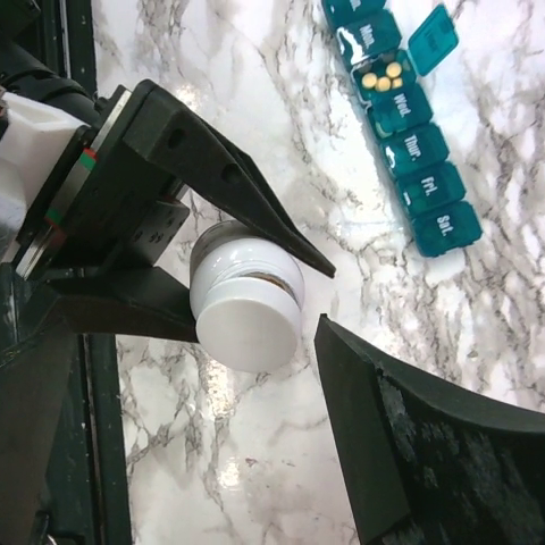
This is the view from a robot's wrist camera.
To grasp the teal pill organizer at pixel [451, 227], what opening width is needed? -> 27 mm.
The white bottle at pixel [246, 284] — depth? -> 164 mm.
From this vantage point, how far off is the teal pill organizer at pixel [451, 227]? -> 294 mm.
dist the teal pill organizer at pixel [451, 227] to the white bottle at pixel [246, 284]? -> 199 mm.
